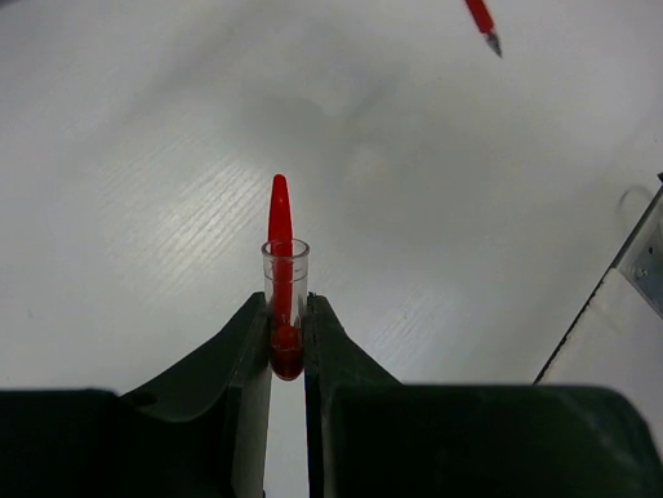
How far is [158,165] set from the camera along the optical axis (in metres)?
0.35

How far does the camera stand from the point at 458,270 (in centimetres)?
42.2

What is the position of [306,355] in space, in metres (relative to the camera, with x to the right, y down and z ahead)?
(-0.005, 0.021, 0.098)

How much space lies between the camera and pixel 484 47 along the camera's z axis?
463mm

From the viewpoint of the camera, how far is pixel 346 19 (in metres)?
0.41

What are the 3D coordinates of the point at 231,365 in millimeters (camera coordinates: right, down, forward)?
(-18, 21, 91)

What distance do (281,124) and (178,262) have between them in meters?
0.13

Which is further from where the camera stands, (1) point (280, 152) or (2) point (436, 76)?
(2) point (436, 76)

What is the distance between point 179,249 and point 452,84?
0.898 ft

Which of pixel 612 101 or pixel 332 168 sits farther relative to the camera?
pixel 612 101

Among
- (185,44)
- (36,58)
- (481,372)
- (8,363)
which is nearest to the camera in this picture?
(8,363)

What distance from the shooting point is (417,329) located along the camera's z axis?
40.2 cm

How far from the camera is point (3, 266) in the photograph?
30.6cm

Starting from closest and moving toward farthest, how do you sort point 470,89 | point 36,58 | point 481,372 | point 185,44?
point 36,58, point 185,44, point 481,372, point 470,89

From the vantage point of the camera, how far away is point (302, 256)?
0.390 ft

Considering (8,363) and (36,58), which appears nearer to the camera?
(8,363)

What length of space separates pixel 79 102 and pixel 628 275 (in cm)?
49.0

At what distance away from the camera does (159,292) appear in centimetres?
33.7

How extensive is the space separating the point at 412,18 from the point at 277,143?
0.17 metres

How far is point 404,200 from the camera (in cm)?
41.3

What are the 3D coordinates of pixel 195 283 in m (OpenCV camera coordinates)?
(-0.094, 0.024, 0.347)

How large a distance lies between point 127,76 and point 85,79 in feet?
0.09

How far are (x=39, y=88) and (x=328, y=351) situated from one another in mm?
326
